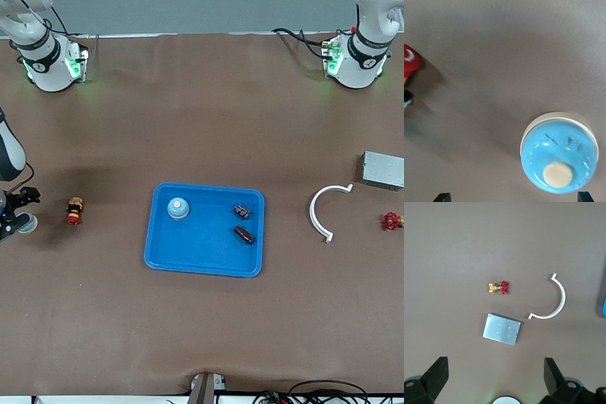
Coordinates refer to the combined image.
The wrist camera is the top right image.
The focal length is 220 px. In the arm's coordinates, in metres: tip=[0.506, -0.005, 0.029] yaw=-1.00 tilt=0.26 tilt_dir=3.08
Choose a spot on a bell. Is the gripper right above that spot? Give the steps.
Bell: pixel (559, 159)
Going straight down, the gripper lands at: (522, 170)
Gap right in the picture ≈ 0.032 m
Gap up in the picture ≈ 0.035 m
Picture right, in the arm's axes = (cos(yaw), sin(yaw)) = (cos(-1.00), sin(-1.00)) = (0.540, -0.841)
Picture up, in the arm's axes = (-sin(yaw), cos(yaw)) = (0.841, 0.540)
Move = gap right · picture right + gap up · picture up = 0.032 · (0.540, -0.841) + 0.035 · (0.841, 0.540) = (0.047, -0.008) m
Target = tip + move = (0.506, -0.005) + (0.047, -0.008) = (0.553, -0.013) m
Length of the move = √(0.047² + (-0.008)²) = 0.048 m
Lined up (within 0.02 m)? 0.048 ≥ 0.02, so no
